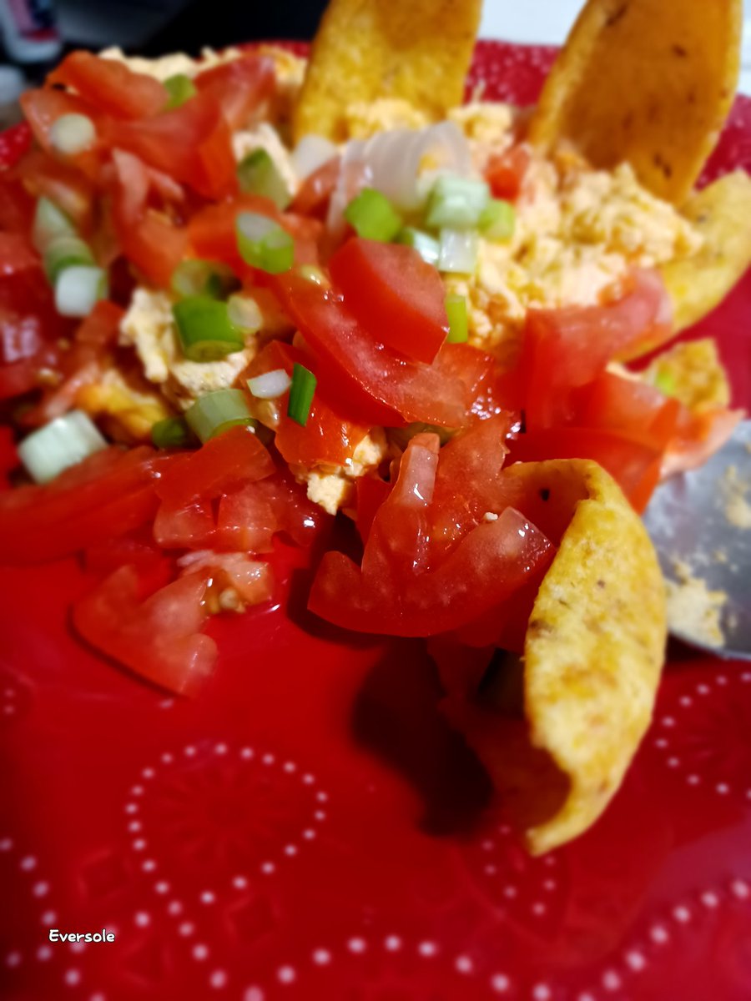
Of the two, the tortilla chip at 577,664 and the chopped onion at 400,166, the one nearest the camera is the tortilla chip.
Between the spot at 593,599 and the sliced green onion at 59,445, the one that lies farther from the camera is the sliced green onion at 59,445.
From where the picture was taken, the diced tomato at 412,569 is about 13.2 cm away.
